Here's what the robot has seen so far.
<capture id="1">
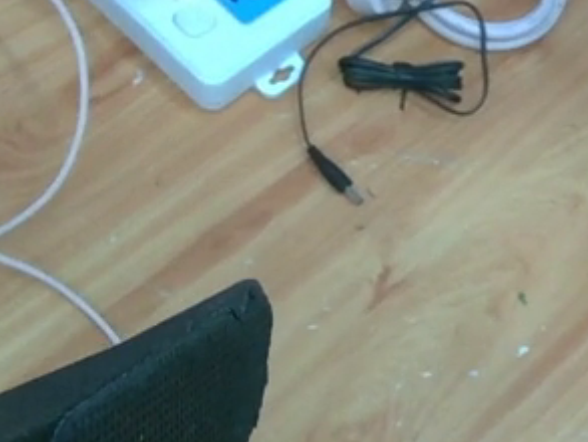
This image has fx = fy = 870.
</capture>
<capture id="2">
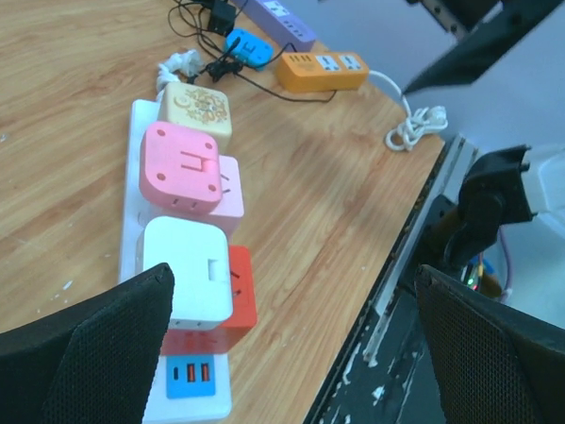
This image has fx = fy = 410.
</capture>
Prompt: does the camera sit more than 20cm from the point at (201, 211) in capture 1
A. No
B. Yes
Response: B.

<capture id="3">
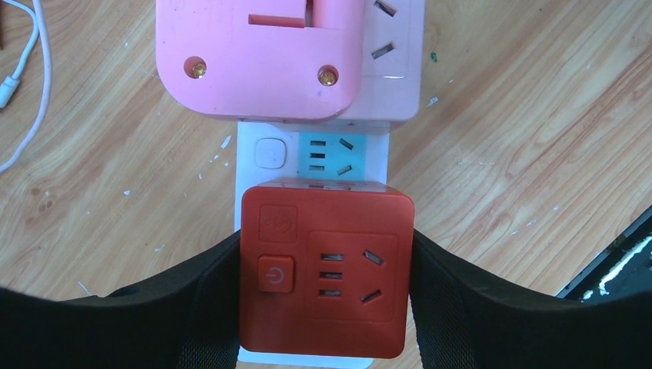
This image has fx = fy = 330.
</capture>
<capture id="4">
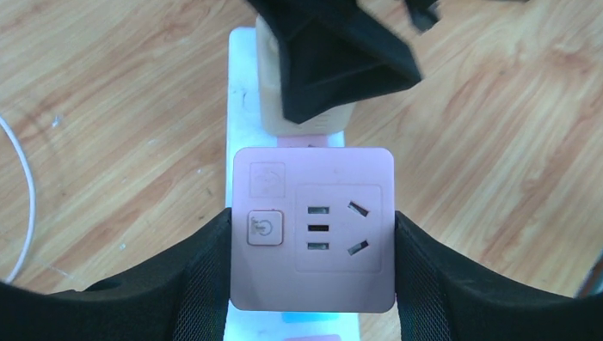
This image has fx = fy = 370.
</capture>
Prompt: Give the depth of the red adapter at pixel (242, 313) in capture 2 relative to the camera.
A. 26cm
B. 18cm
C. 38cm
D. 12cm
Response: A.

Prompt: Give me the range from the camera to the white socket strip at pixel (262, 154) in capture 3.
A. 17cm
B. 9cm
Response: A.

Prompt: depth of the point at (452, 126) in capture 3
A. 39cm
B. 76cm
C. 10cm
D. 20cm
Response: D.

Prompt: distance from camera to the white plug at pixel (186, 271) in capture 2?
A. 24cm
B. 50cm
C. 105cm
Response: A.

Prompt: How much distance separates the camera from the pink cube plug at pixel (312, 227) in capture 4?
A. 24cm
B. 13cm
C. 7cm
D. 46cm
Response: B.

